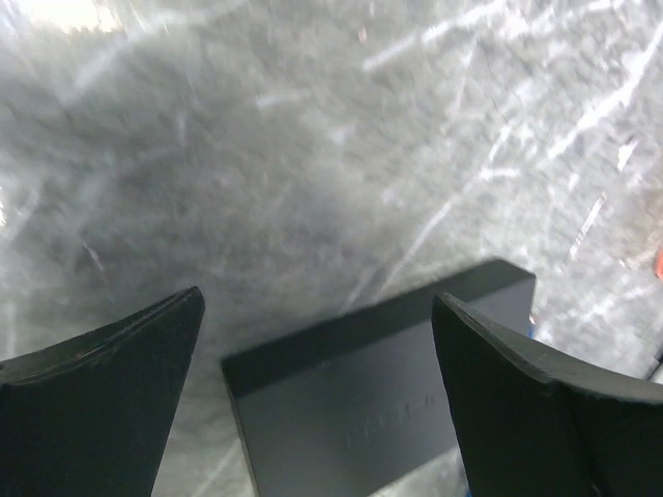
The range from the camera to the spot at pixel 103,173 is 4.9 inches.
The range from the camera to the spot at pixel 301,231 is 6.4 inches.
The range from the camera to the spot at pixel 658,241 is 12.3 inches.
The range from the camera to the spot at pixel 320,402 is 6.6 inches.
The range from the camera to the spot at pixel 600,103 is 8.7 inches.
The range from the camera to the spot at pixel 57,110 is 4.5 inches.
